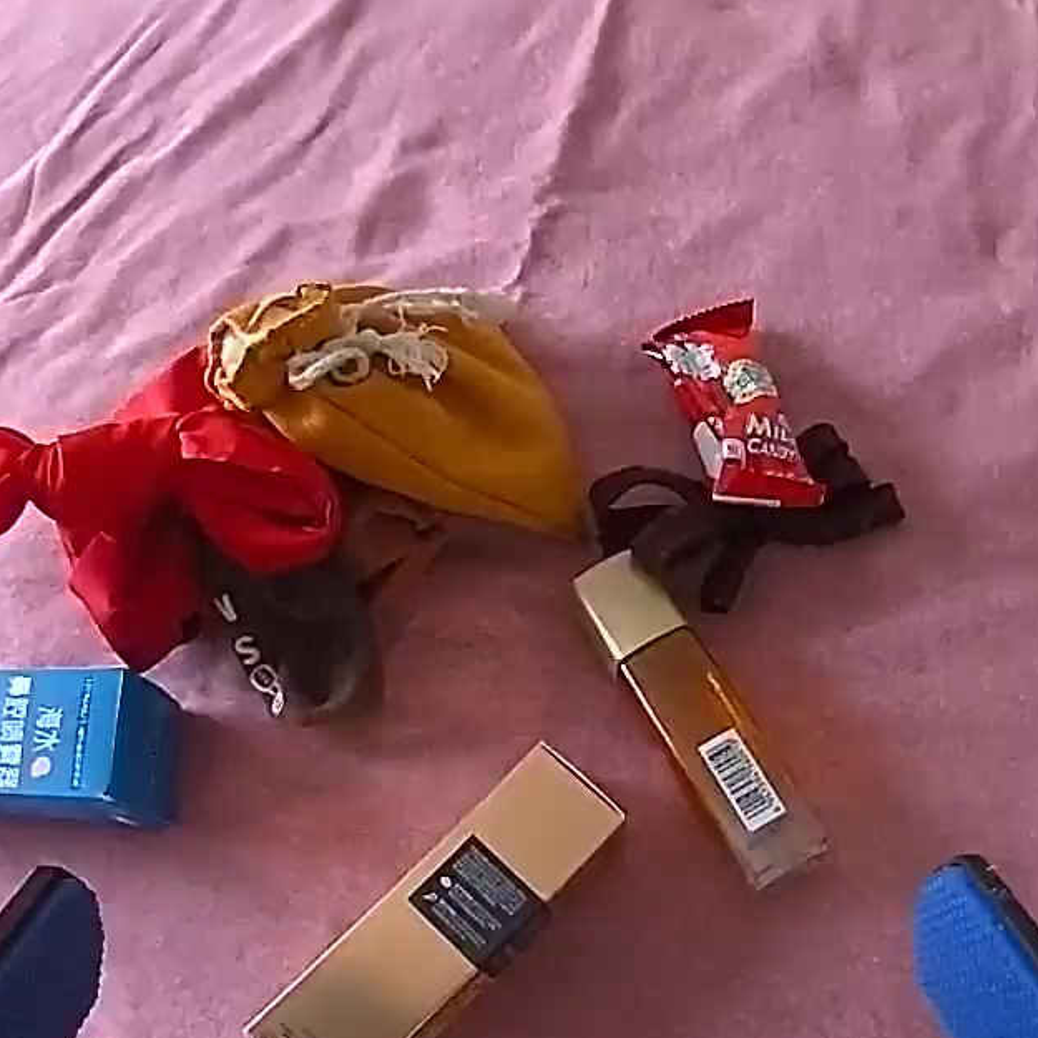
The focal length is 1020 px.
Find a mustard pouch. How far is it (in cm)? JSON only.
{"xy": [434, 425], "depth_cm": 33.5}
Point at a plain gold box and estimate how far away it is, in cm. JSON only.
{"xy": [434, 932], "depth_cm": 27.5}
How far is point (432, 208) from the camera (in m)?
0.462
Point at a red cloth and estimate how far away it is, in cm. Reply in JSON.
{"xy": [118, 500], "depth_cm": 30.5}
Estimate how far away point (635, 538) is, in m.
0.334
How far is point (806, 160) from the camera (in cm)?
44.7
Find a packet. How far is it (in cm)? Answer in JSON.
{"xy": [724, 409], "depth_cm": 35.5}
